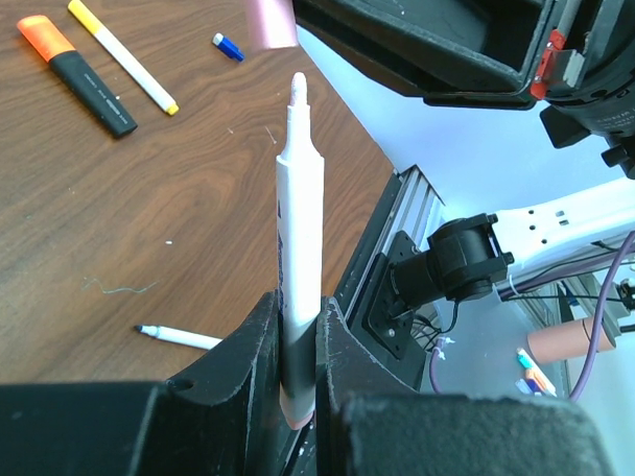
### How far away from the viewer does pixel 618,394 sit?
2.255 meters.

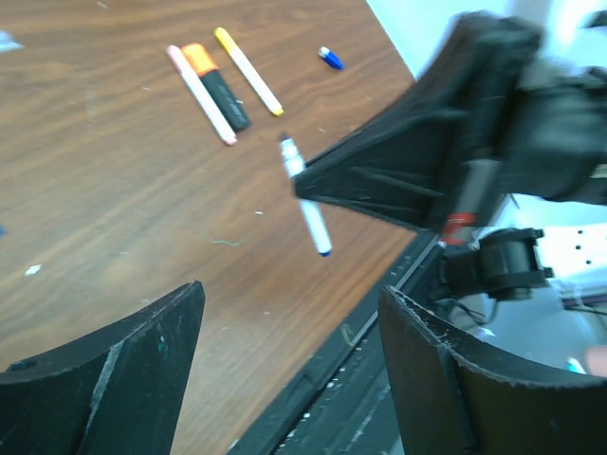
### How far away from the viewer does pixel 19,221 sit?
0.295 meters.

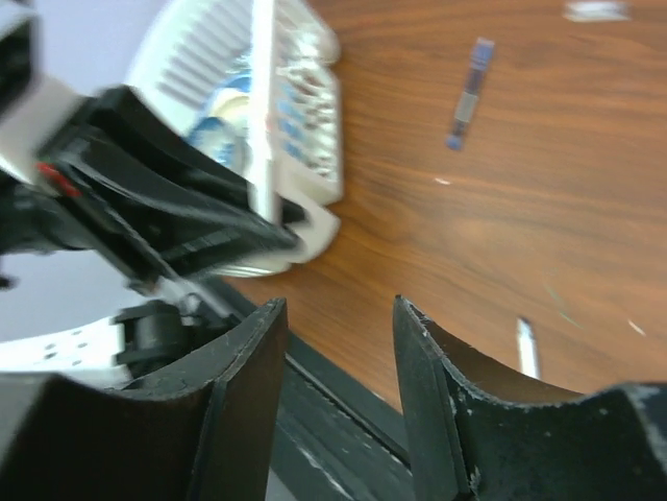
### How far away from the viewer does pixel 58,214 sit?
0.199 meters.

